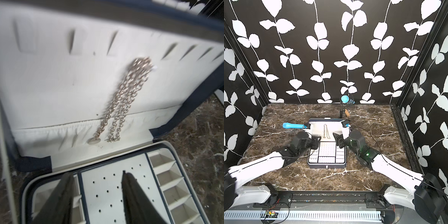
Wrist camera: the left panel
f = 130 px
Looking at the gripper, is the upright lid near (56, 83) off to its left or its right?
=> That's left.
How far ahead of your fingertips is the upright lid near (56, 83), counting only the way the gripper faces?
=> Roughly 3.1 centimeters.
